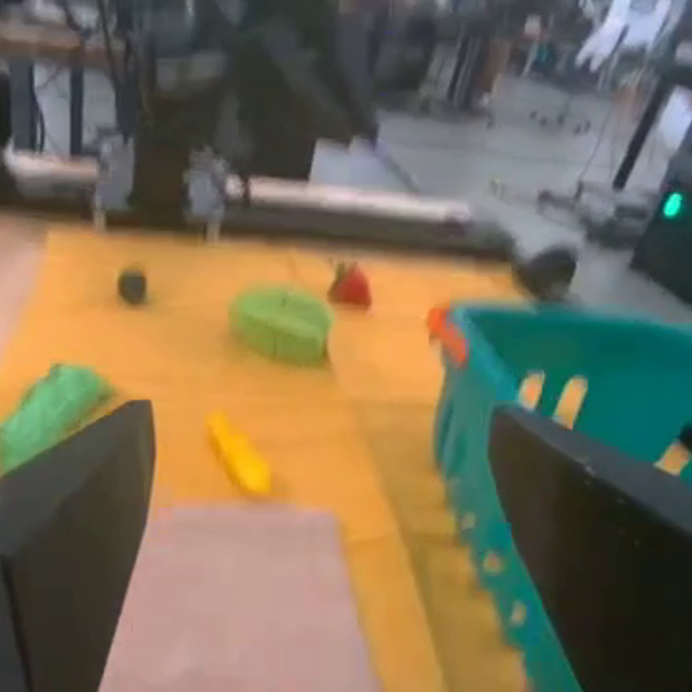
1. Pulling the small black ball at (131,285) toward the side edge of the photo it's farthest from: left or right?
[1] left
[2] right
2
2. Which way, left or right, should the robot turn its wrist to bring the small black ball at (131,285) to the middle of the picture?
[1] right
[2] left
2
